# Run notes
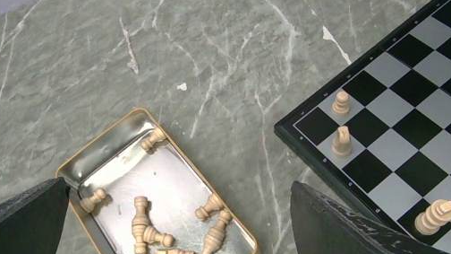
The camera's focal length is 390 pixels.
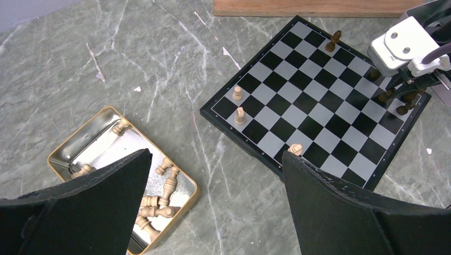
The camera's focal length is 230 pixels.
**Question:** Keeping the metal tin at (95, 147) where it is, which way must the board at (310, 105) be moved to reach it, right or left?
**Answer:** left

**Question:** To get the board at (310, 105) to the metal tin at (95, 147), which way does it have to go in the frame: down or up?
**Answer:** down

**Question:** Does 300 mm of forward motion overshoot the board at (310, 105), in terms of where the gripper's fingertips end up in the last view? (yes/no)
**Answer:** yes

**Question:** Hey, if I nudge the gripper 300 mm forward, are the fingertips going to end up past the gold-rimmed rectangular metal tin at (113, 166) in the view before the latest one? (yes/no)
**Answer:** yes

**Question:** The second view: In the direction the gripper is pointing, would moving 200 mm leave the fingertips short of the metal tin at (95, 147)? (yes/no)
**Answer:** no

